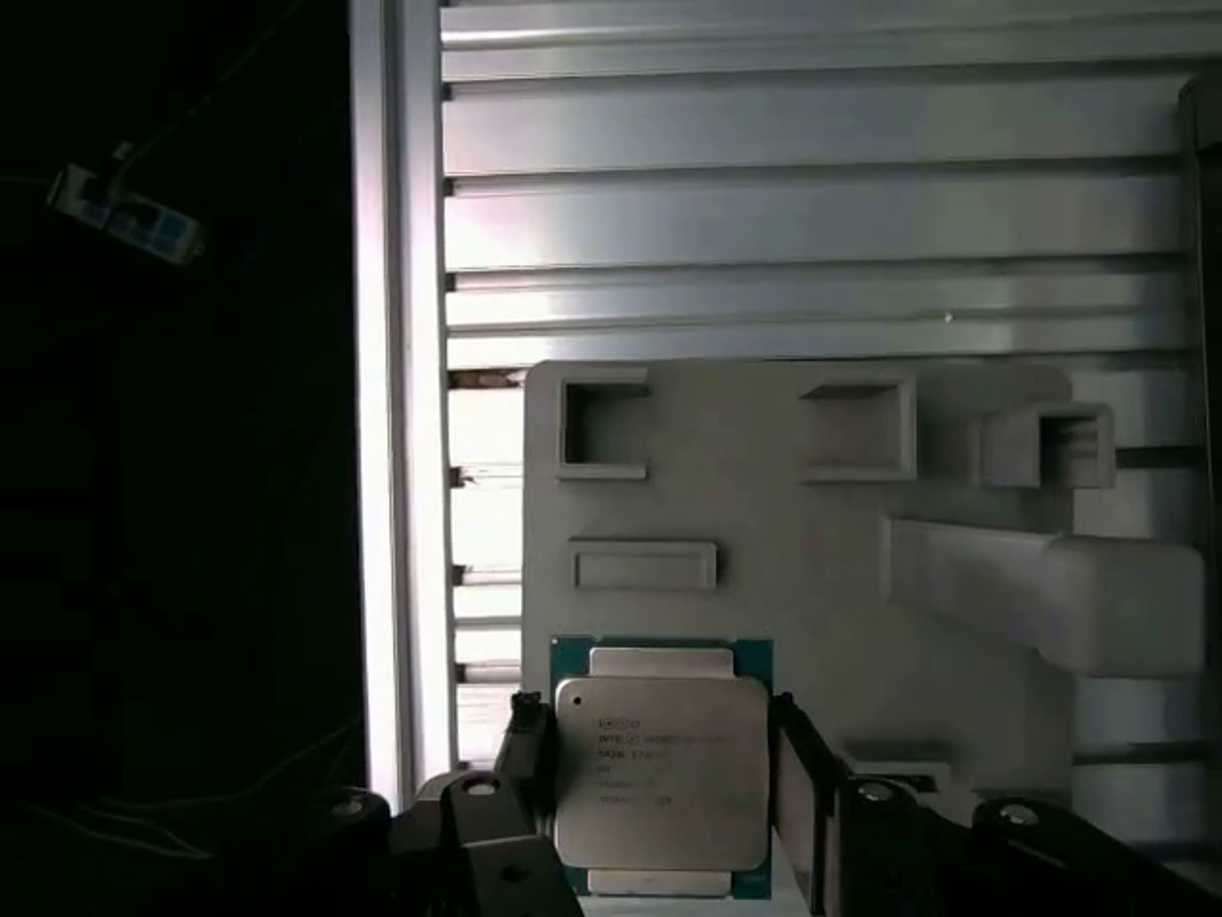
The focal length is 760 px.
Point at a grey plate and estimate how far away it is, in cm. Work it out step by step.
Location: (663, 755)
Edges: (560, 773), (766, 773)
Span in the image = 766 - 560 = 206 px
True span ≈ 4.1 cm
Distance from the camera = focal length × true span / span in the image = 760 × 4.1 / 206 = 15.1 cm
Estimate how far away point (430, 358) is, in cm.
30.8
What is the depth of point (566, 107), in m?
0.309
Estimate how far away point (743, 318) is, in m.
0.307
